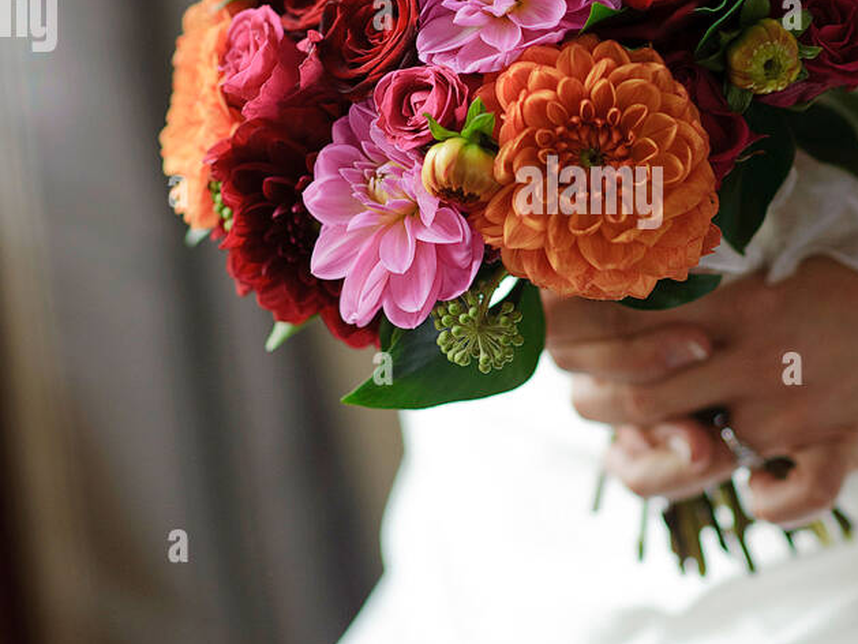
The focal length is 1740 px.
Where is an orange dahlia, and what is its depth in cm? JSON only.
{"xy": [598, 172], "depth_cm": 56.0}
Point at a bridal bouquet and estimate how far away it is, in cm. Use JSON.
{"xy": [538, 51], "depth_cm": 56.5}
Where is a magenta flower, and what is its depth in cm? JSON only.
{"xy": [386, 228], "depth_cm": 58.0}
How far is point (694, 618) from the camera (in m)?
0.79
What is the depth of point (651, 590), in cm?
79.7
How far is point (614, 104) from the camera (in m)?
0.56
